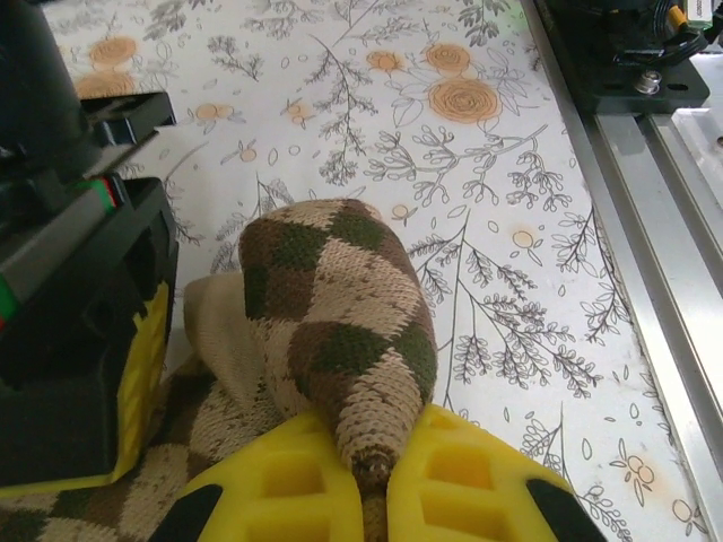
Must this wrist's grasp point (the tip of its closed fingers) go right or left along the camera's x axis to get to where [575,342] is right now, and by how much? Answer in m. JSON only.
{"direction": "right", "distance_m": 0.077}

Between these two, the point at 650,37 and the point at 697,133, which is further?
the point at 650,37

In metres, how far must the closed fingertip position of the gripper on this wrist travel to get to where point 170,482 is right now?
0.054

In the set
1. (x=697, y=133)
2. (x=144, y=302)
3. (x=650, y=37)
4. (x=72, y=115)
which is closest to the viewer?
(x=72, y=115)

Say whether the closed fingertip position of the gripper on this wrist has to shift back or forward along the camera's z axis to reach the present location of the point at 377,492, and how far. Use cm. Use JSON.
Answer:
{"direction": "back", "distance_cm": 2.8}

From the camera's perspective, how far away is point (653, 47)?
246 millimetres

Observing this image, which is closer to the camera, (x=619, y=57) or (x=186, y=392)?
(x=186, y=392)

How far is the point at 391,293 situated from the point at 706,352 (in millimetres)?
147

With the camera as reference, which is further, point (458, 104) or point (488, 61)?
point (488, 61)

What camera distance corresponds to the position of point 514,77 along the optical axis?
0.834 ft

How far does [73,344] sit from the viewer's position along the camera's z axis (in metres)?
0.089

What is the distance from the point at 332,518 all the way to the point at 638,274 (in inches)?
6.92

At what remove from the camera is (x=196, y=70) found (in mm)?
253

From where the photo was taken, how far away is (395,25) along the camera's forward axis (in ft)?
0.927

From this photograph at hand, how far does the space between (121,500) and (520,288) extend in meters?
0.150

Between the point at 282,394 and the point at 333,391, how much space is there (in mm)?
20

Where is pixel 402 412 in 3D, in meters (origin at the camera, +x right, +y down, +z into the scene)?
(0.006, 0.023, 0.071)

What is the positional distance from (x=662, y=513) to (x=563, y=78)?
0.225 m

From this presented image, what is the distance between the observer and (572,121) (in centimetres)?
23.5

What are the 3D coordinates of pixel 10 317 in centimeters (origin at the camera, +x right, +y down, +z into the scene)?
(-5.0, 0.6, 6.1)

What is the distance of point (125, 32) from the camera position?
274 millimetres

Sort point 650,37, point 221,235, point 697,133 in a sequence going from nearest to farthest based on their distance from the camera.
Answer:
point 221,235 → point 697,133 → point 650,37

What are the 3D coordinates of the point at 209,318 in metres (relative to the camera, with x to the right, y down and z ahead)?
(-0.044, 0.013, 0.125)

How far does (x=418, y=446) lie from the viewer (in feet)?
0.242

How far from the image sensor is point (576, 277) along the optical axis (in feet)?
0.593

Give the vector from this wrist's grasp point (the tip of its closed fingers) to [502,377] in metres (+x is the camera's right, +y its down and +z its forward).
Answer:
(0.047, 0.004, 0.064)

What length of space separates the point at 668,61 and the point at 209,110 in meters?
0.256
